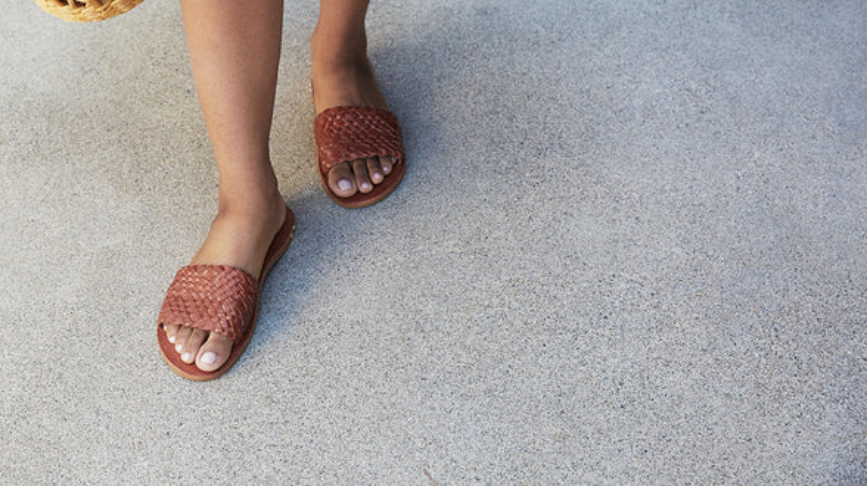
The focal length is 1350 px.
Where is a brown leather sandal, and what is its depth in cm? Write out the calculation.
Position in the image: (217, 304)
Endpoints: (167, 363), (292, 211)
Size in the image = √((292 - 167)² + (363 - 211)²) = 197 px
True size ≈ 21.9 cm
Depth = focal length · true size / size in the image = 1350 · 21.9 / 197 = 150.1 cm
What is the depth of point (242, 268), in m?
1.53
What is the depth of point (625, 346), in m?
1.47
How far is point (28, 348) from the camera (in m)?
1.52
